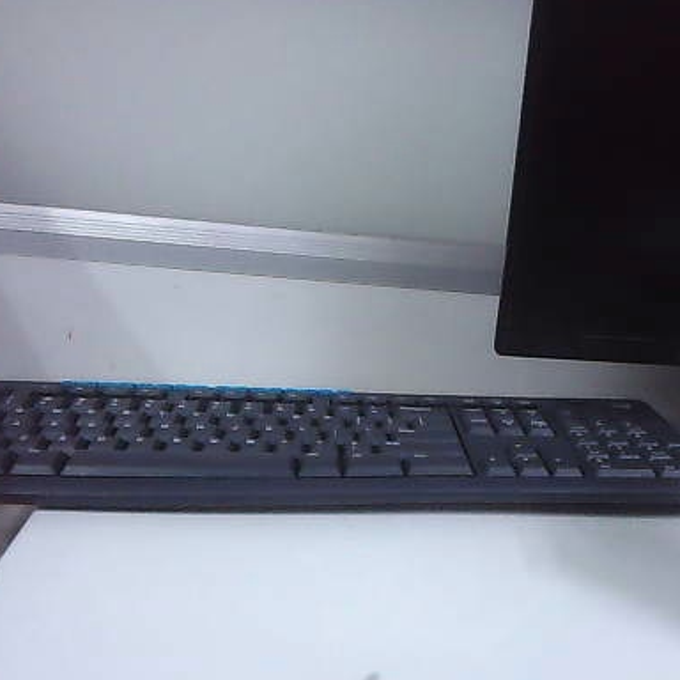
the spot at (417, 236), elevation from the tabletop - 4.0 inches
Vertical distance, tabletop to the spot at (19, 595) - 0.0 inches
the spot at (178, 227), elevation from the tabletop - 3.7 inches
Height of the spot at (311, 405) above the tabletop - 0.8 inches
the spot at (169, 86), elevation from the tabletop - 7.4 inches
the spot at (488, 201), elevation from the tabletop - 5.3 inches
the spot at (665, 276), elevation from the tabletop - 5.1 inches
